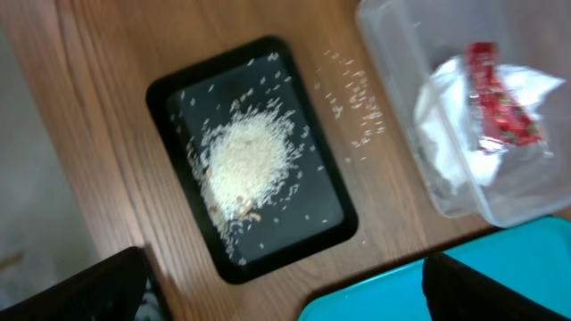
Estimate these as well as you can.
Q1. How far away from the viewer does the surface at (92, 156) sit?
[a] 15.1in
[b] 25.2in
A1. [a] 15.1in

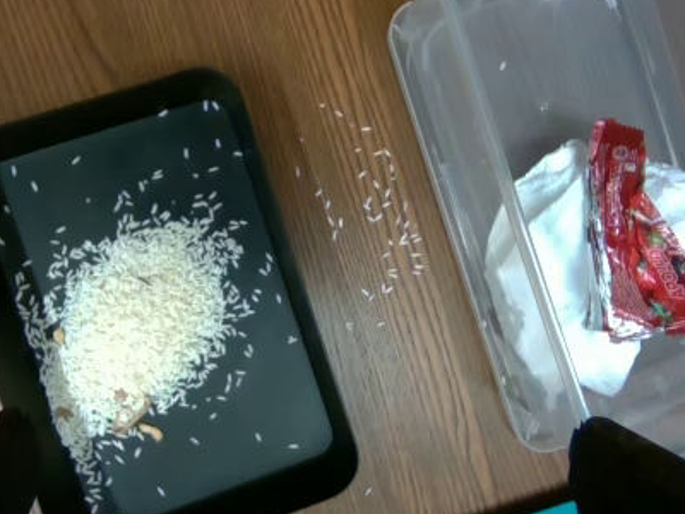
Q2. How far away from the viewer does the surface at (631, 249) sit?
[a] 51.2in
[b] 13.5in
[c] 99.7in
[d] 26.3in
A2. [b] 13.5in

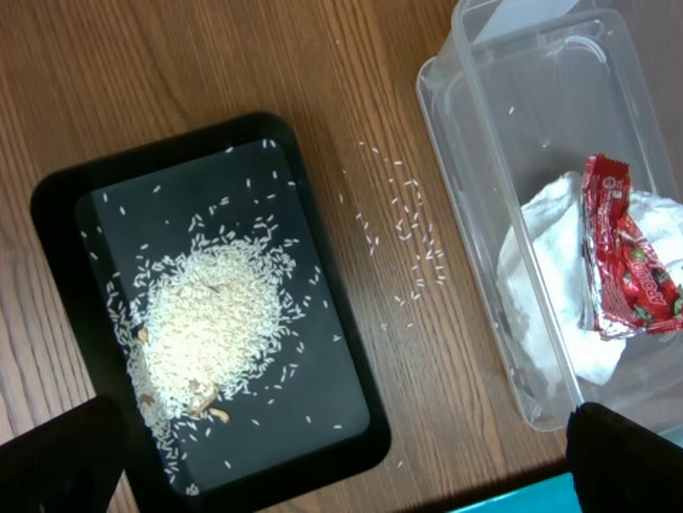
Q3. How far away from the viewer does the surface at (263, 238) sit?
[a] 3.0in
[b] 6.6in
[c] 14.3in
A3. [c] 14.3in

